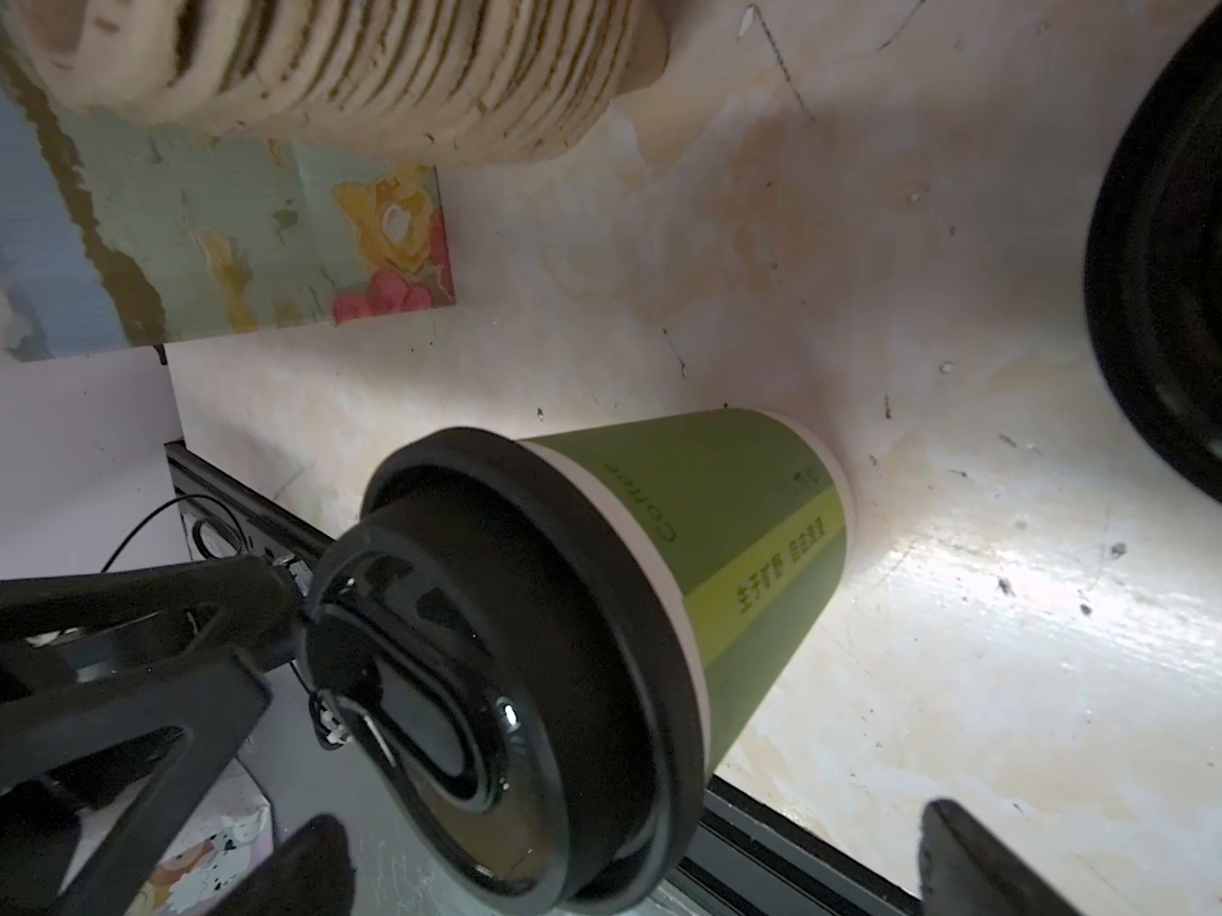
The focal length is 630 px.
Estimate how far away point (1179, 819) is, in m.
0.150
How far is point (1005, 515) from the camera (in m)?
0.158
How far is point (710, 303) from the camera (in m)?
0.197
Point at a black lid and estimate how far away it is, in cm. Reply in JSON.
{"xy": [494, 666], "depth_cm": 9.7}
